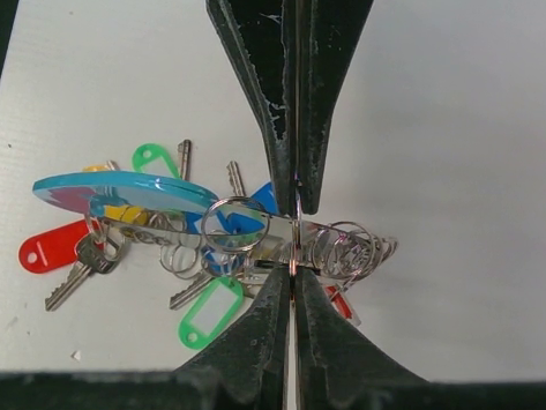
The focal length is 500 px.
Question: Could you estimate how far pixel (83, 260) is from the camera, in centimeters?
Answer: 29.3 cm.

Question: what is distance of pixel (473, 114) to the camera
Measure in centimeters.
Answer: 37.7 cm.

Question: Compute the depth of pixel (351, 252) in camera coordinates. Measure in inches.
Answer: 6.8 in.

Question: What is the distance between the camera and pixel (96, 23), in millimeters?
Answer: 331 mm.

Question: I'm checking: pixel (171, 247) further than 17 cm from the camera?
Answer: Yes.

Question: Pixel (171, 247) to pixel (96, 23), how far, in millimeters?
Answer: 155 mm.

